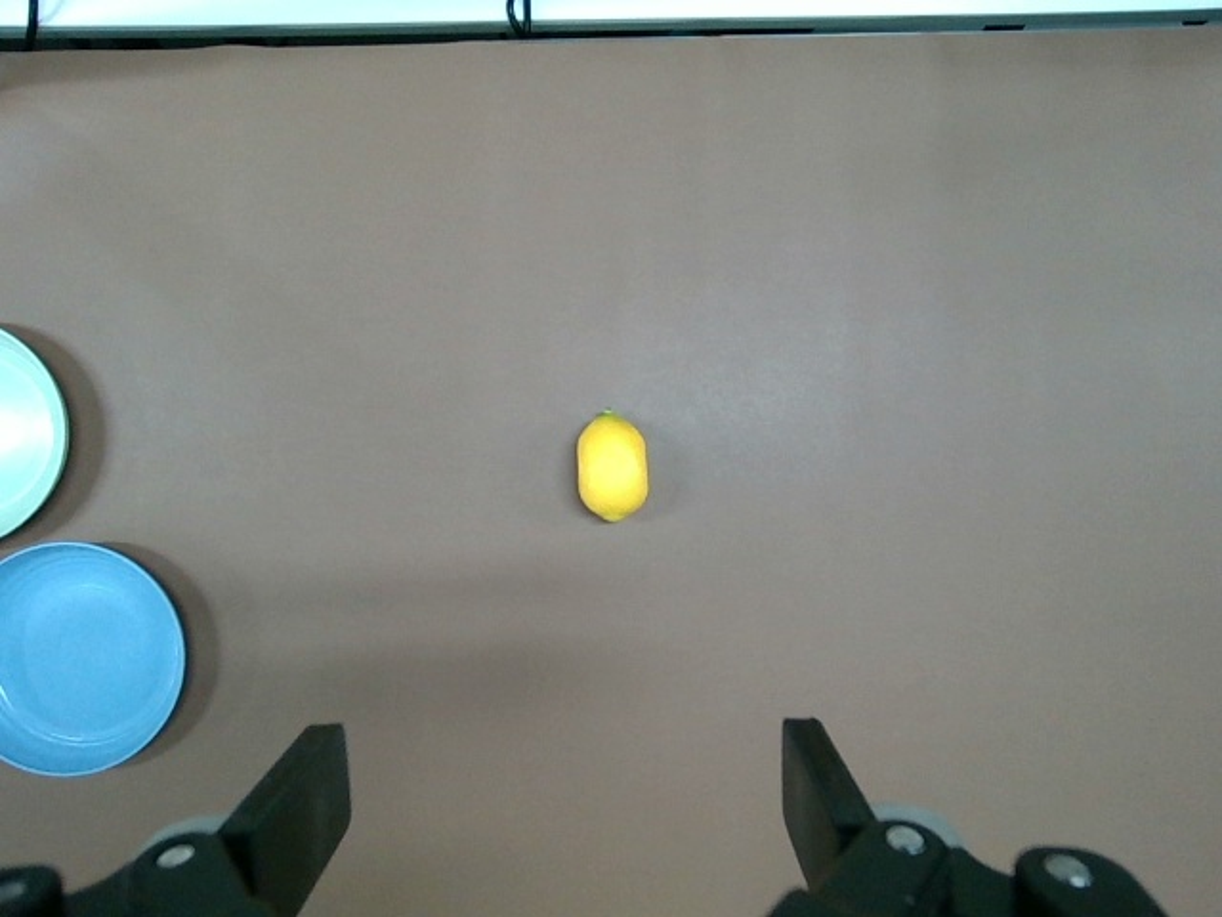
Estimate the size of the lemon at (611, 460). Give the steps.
Physical size ≈ 8.9 cm
Opposite edges: (609, 411), (615, 520)
Size in the image = √((615 - 609)² + (520 - 411)²) = 109 px
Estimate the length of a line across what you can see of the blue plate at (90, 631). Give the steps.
Physical size ≈ 19.4 cm
Opposite edges: (92, 545), (92, 772)
Size in the image = 772 - 545 = 227 px
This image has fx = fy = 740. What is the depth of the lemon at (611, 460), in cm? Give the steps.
Distance = focal length × physical size / size in the image = 740 × 8.9 / 109 = 60.4 cm
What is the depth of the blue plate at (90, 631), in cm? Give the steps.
Distance = focal length × physical size / size in the image = 740 × 19.4 / 227 = 63.2 cm
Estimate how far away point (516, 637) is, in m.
0.646
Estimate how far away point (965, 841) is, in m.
0.646
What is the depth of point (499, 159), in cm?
64.4
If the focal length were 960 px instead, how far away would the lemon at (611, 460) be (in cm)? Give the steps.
Distance = focal length × physical size / size in the image = 960 × 8.9 / 109 = 78.4 cm
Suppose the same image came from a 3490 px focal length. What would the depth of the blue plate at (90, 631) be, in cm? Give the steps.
Distance = focal length × physical size / size in the image = 3490 × 19.4 / 227 = 298.3 cm
